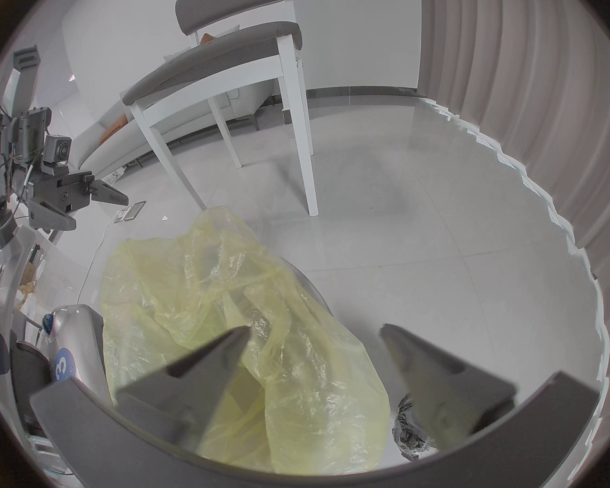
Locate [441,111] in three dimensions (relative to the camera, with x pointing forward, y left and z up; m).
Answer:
(0.998, -1.119, 1.092)

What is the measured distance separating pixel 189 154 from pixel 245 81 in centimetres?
115.2

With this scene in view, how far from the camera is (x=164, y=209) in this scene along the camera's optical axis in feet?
2.266

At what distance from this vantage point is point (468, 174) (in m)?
0.521

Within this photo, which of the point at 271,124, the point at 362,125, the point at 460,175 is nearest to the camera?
the point at 460,175

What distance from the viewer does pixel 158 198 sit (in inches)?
30.34

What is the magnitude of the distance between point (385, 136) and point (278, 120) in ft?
2.526

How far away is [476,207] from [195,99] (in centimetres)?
80.9

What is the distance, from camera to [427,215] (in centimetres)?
44.4

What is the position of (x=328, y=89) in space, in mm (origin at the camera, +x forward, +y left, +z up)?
(1316, -206, 1448)

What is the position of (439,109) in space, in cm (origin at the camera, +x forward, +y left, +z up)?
(103.1, -114.2, 114.8)

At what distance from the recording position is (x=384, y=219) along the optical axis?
46.1 cm

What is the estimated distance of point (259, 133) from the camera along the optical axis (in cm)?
99.7

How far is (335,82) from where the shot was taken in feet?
4.122

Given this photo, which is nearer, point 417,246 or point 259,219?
point 417,246

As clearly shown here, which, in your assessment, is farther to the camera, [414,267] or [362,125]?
[362,125]

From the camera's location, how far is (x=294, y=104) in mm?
272

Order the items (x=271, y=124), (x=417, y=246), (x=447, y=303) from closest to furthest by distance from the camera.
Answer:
1. (x=447, y=303)
2. (x=417, y=246)
3. (x=271, y=124)

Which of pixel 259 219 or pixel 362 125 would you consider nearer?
pixel 259 219

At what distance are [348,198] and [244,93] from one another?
0.913 metres

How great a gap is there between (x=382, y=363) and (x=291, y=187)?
0.566 metres

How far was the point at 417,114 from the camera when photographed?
3.112 ft

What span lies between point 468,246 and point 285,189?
23.34 inches
